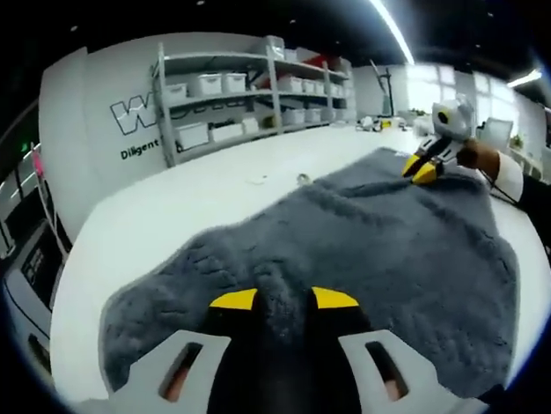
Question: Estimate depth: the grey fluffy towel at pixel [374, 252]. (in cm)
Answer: 15.2

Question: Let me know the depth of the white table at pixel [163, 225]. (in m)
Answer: 0.267

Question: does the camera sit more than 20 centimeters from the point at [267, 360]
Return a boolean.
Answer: False

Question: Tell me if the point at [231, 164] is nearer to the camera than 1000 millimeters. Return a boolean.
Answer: True

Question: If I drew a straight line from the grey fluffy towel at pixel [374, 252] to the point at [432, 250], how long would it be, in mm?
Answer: 65

